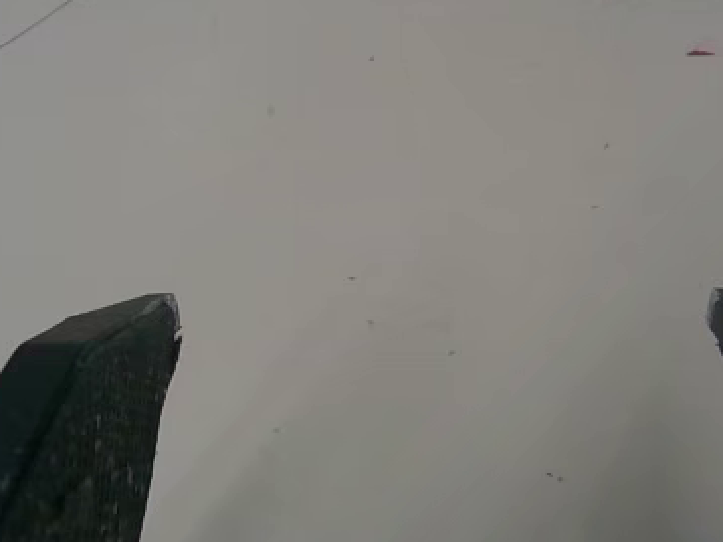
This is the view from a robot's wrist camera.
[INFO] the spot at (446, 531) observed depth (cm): 13.7
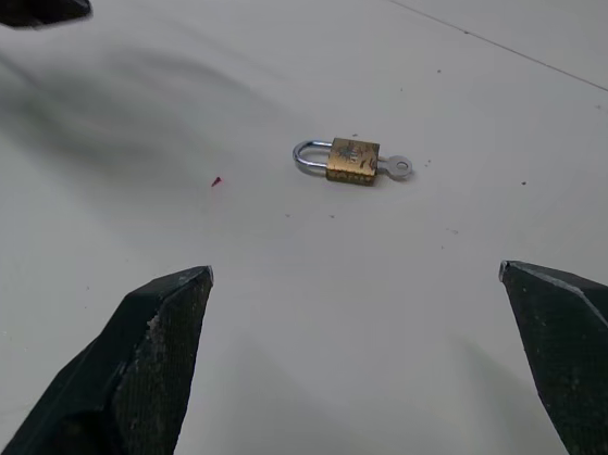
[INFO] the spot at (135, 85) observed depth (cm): 24.7
